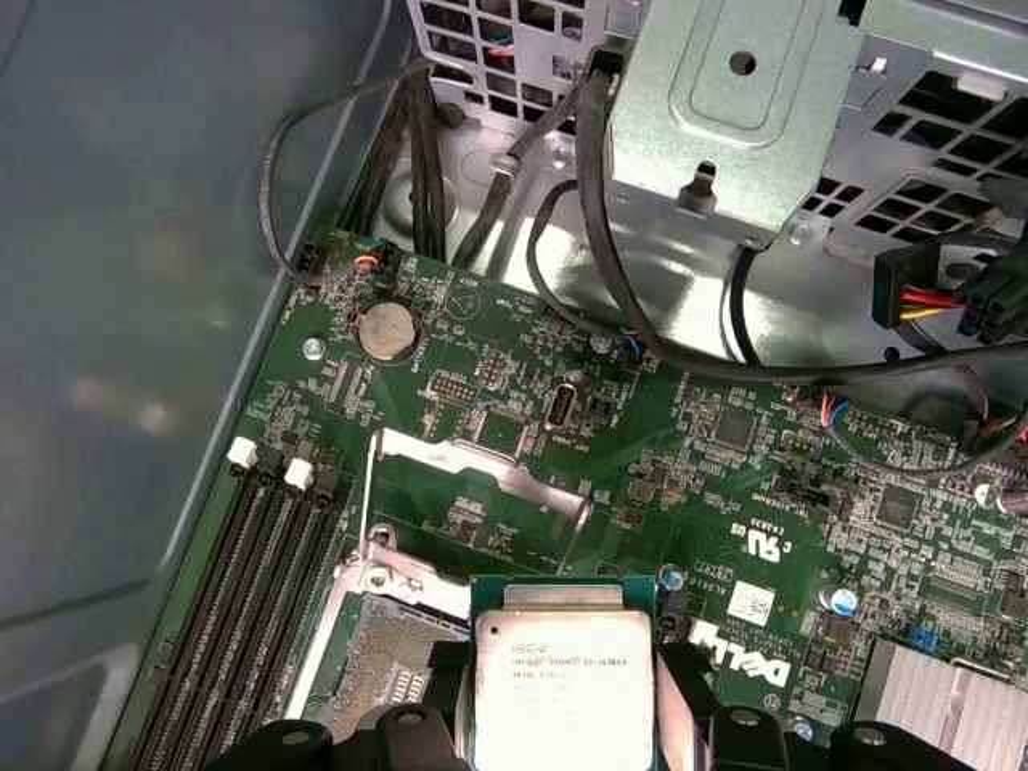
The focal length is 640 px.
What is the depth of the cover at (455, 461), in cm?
21.8
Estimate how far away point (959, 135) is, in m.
0.166
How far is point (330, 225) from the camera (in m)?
0.238
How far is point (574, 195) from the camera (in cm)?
24.1
